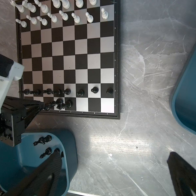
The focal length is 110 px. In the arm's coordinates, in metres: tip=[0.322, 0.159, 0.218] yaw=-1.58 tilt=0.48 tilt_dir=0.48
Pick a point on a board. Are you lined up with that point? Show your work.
Board: at (70, 55)
Going straight down, the gripper lands at: (131, 111)
Offset right in the picture ≈ -0.163 m
Offset up in the picture ≈ 0.140 m
Picture right, in the arm's axes = (cos(yaw), sin(yaw)) = (cos(-1.58), sin(-1.58)) = (-0.009, -1.000)
Picture up, in the arm's axes = (-sin(yaw), cos(yaw)) = (1.000, -0.009)
Move = offset right × picture right + offset up × picture up = -0.163 × (-0.009, -1.000) + 0.140 × (1.000, -0.009) = (0.141, 0.162) m
New position = tip + move = (0.322, 0.159) + (0.141, 0.162) = (0.463, 0.321) m
Length of the move = √(0.141² + 0.162²) = 0.215 m
Lined up (within 0.02 m)? 0.215 ≥ 0.02, so no
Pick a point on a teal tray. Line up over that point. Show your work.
Teal tray: at (12, 161)
Going straight down, the gripper lands at: (131, 111)
Offset right in the picture ≈ -0.378 m
Offset up in the picture ≈ -0.164 m
Picture right, in the arm's axes = (cos(yaw), sin(yaw)) = (cos(-1.58), sin(-1.58)) = (-0.009, -1.000)
Picture up, in the arm's axes = (-sin(yaw), cos(yaw)) = (1.000, -0.009)
Move = offset right × picture right + offset up × picture up = -0.378 × (-0.009, -1.000) + (-0.164) × (1.000, -0.009) = (-0.161, 0.379) m
New position = tip + move = (0.322, 0.159) + (-0.161, 0.379) = (0.161, 0.538) m
Length of the move = √((-0.161)² + 0.379²) = 0.412 m
Already lined up (within 0.02 m)? 0.412 ≥ 0.02, so no
